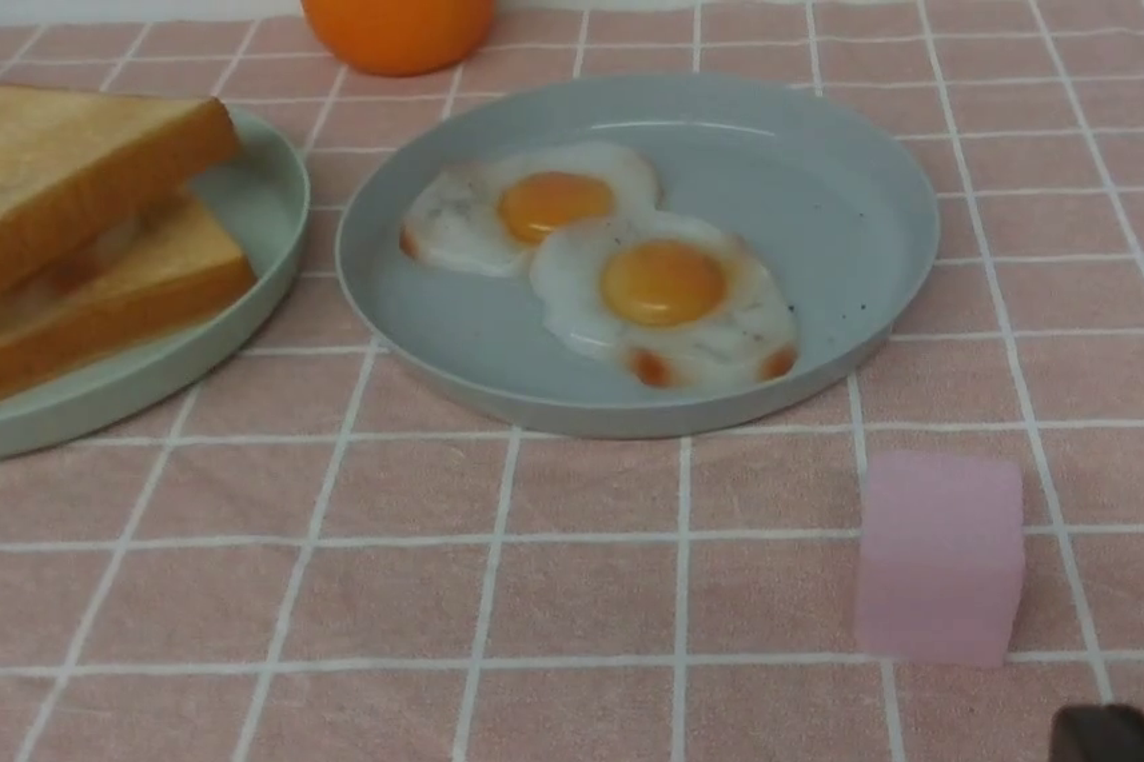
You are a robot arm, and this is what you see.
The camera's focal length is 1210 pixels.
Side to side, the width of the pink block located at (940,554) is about 36 mm.
